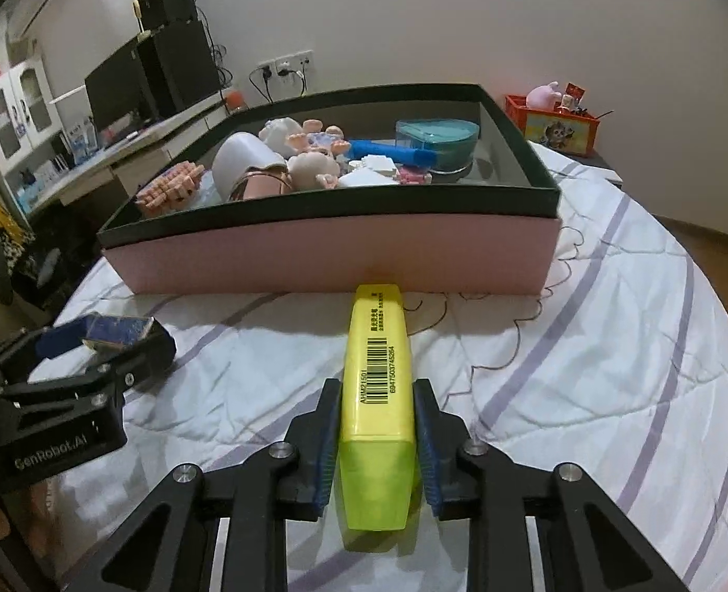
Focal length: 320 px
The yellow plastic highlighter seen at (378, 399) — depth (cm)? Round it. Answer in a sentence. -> From where the picture was taken, the yellow plastic highlighter seen at (378, 399) is about 10 cm away.
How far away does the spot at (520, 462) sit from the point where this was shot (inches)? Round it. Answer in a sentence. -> Measured from the camera, the spot at (520, 462) is 4 in away.
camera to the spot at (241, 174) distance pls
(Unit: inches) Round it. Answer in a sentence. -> Measured from the camera, the spot at (241, 174) is 7 in away.
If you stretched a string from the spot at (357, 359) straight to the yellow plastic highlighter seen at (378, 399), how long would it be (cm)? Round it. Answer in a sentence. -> Going straight from the spot at (357, 359) to the yellow plastic highlighter seen at (378, 399) covers 2 cm.
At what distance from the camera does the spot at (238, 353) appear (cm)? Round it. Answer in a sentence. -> Looking through the camera, the spot at (238, 353) is about 15 cm away.
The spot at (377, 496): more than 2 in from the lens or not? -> yep
